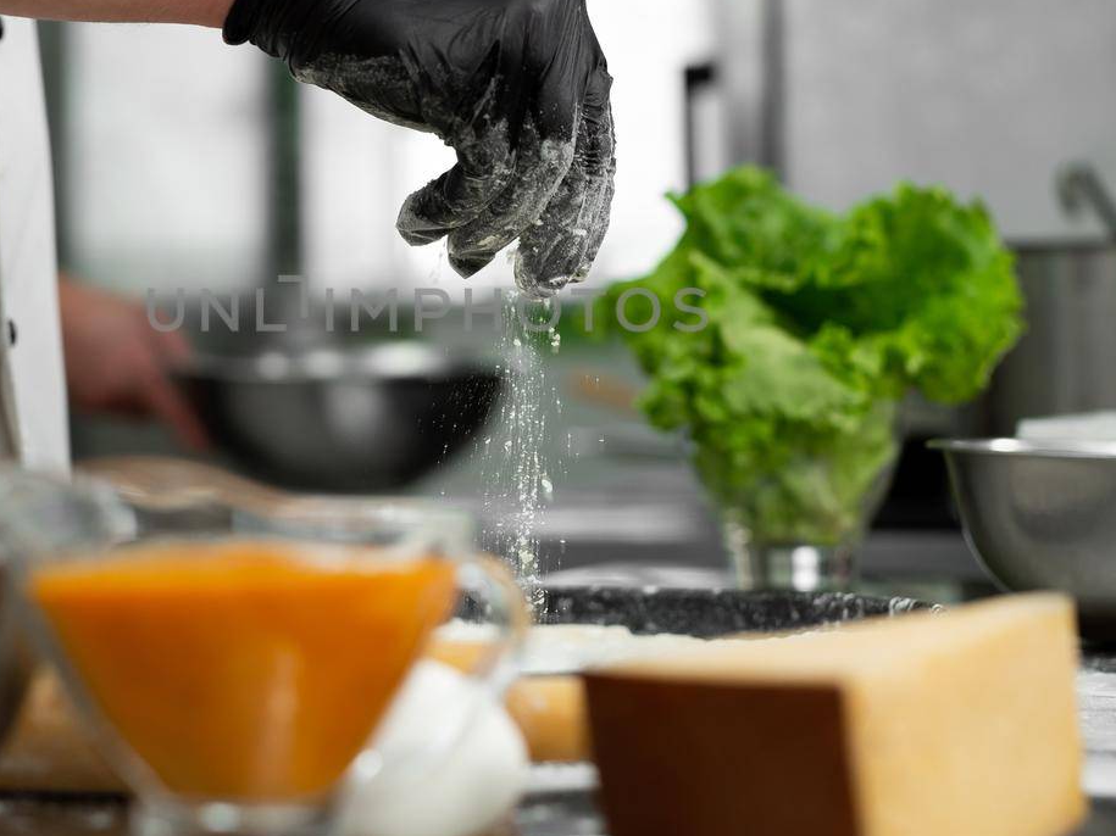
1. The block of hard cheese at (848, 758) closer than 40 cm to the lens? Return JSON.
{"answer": false}
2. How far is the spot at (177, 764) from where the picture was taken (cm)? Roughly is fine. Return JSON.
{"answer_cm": 76}
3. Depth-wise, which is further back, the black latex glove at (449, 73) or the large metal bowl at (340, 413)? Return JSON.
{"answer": "large metal bowl"}
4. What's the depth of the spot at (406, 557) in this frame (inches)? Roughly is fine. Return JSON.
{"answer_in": 30}
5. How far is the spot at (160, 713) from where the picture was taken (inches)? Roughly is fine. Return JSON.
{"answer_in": 30}
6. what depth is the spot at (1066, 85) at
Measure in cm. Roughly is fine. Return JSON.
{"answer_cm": 265}
